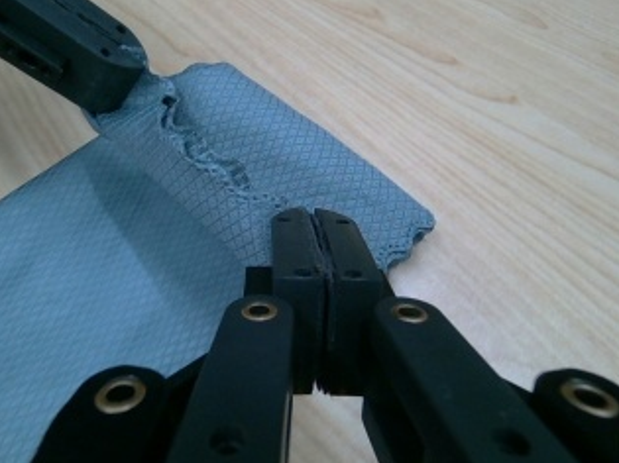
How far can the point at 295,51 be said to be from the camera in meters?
0.207

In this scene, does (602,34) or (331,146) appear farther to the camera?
(602,34)

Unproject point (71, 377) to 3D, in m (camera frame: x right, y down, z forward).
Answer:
(-0.069, 0.042, 0.118)

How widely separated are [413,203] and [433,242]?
0.022m

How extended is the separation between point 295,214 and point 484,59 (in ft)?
0.531

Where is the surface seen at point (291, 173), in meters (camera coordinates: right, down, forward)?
(-0.006, -0.018, 0.133)

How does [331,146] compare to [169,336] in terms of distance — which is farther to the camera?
[331,146]

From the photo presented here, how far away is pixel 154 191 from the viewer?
152 mm

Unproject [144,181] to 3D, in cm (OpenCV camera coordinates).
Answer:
(-6.2, -1.9, 15.6)

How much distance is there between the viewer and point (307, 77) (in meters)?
0.198

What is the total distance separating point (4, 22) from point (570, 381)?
0.150 meters

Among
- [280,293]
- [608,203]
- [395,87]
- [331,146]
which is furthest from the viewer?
[395,87]

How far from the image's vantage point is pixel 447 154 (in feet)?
0.584

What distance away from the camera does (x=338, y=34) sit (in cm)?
21.5

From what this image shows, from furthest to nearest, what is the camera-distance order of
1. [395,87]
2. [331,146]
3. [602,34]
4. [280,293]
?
[602,34] → [395,87] → [331,146] → [280,293]

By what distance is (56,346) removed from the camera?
0.413 ft

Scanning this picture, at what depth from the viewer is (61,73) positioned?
11.9cm

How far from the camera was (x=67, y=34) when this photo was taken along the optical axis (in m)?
0.112

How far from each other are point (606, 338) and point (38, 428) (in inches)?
6.87

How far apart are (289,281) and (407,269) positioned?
0.083m

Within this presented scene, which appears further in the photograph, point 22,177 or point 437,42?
point 437,42

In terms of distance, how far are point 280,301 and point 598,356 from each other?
11.9 cm

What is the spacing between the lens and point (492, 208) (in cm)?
16.5
